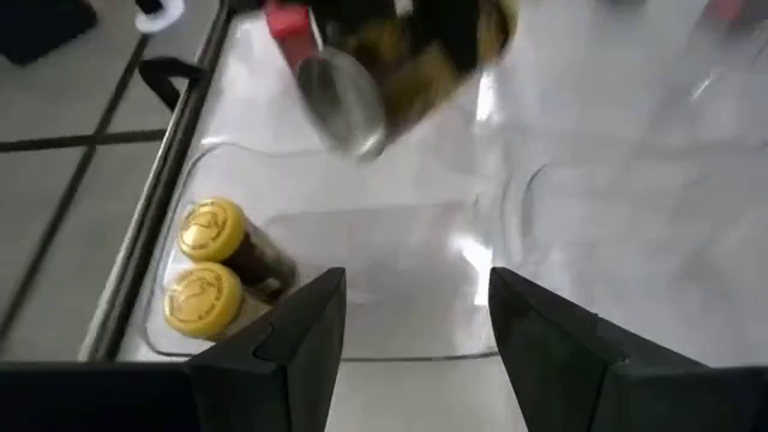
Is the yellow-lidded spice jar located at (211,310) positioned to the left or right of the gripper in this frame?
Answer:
left
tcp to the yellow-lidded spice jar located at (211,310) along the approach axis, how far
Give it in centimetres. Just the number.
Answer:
11.1
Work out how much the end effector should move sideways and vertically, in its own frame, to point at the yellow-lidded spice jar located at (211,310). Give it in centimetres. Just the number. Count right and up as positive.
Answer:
[-12.0, -8.1]
